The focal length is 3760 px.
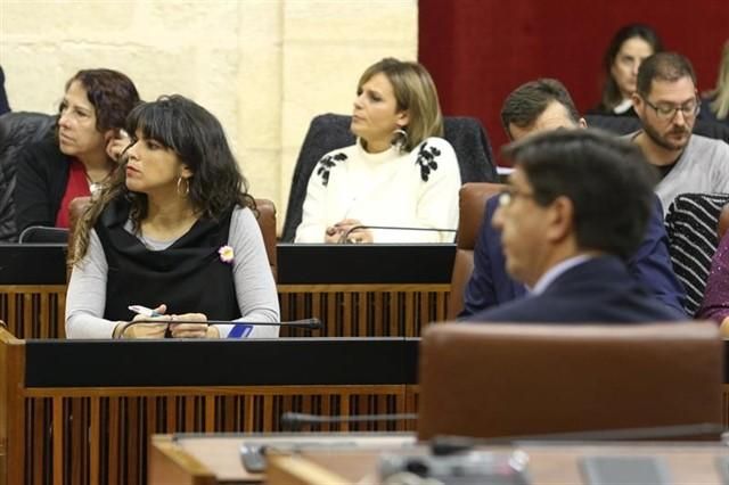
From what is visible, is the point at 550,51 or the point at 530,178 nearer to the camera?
the point at 530,178

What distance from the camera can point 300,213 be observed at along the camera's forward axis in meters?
12.5

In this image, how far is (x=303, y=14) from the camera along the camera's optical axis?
14.6m

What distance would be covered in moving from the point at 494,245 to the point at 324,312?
231cm

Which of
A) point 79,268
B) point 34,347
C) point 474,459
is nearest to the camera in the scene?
point 474,459

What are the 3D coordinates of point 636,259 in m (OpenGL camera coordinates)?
(0.60, -0.04, -8.36)

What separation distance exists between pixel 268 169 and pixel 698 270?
16.6 feet

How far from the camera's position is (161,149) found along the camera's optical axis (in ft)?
29.8

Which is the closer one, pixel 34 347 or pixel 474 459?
pixel 474 459

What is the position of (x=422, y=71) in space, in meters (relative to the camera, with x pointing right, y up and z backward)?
(0.19, 0.56, -12.34)

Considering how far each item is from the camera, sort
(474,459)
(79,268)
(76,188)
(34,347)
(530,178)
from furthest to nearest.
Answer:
(76,188) → (79,268) → (34,347) → (530,178) → (474,459)

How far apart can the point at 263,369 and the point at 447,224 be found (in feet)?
13.9

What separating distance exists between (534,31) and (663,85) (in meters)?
5.55

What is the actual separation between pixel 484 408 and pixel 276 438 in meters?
0.46

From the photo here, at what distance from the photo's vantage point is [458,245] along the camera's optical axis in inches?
372

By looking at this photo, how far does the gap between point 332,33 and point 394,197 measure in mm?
2725

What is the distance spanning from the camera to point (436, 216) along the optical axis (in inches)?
463

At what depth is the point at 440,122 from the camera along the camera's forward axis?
40.0 ft

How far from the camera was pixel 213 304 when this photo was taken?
900 cm

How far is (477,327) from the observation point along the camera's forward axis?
5.11 m

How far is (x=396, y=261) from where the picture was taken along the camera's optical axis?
10.3m

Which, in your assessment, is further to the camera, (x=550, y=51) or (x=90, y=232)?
(x=550, y=51)

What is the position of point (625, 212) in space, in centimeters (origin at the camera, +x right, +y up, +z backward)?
(38, 4, -544)
